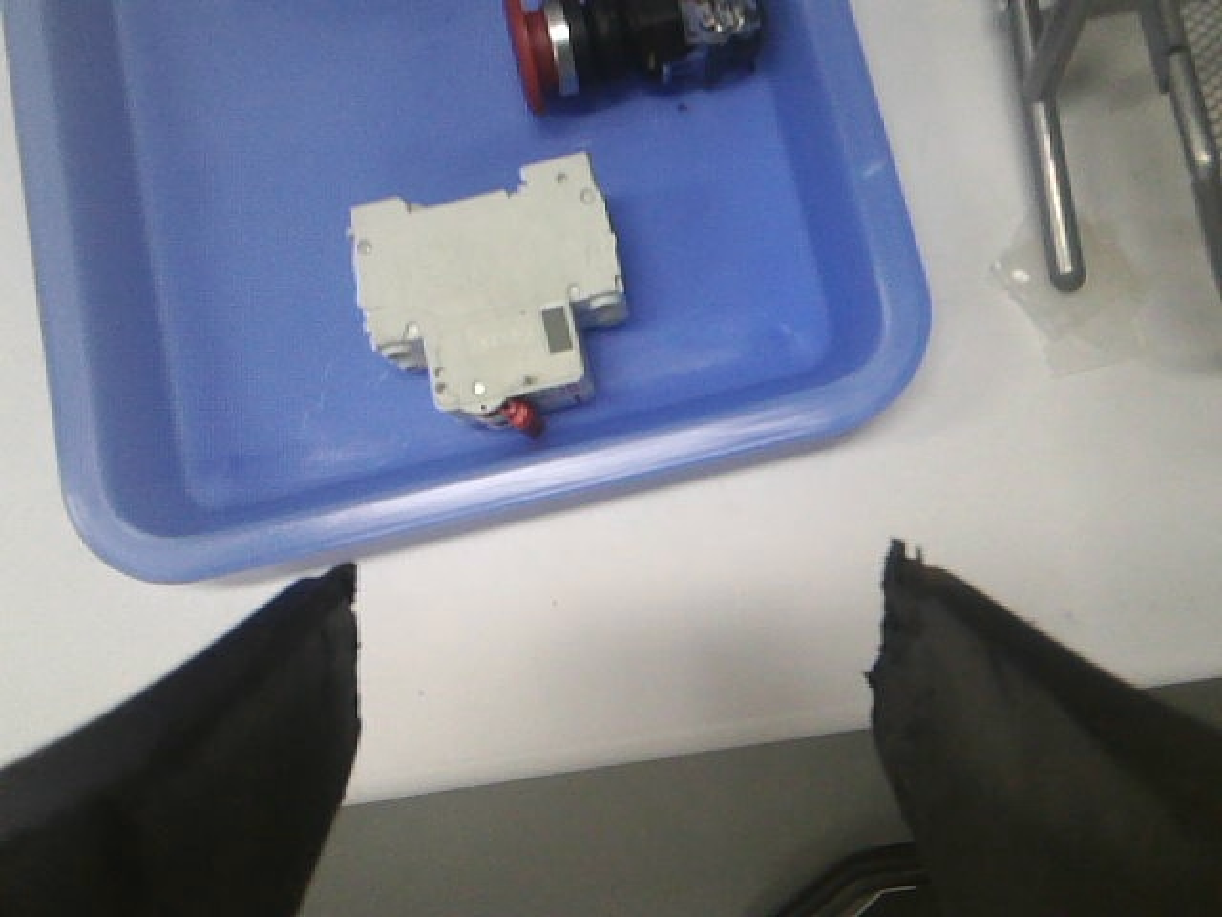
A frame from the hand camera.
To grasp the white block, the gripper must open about 2.9 inches.
